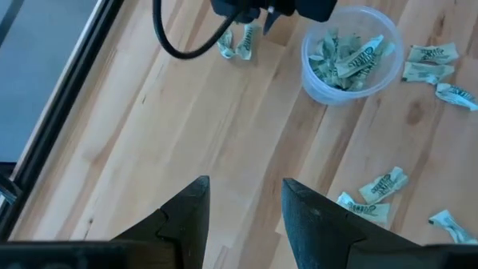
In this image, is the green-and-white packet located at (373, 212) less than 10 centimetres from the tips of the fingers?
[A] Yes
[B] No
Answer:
B
